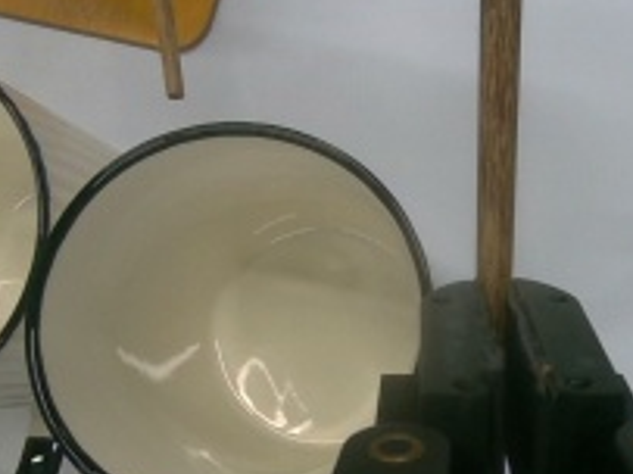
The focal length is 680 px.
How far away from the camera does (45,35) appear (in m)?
0.287

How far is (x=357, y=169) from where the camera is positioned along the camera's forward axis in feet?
0.479

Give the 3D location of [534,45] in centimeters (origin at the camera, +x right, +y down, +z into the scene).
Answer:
(7.8, -6.9, 23.9)

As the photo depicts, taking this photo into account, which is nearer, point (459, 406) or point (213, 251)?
point (459, 406)

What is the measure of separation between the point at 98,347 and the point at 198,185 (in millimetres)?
46

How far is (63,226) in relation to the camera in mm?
160

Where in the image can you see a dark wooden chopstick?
(497, 101)

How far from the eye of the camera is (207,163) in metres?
0.168

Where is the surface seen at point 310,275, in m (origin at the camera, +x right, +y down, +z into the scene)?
(-0.001, 0.014, 0.236)

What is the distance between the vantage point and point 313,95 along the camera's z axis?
0.256 metres

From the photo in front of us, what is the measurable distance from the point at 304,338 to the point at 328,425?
0.031 m

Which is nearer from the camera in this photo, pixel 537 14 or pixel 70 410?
pixel 70 410

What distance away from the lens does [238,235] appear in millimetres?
220

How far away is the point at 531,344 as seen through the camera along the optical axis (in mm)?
85

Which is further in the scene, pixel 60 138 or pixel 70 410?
pixel 60 138

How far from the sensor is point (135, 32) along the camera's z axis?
274 mm

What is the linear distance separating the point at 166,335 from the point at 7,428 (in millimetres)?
96
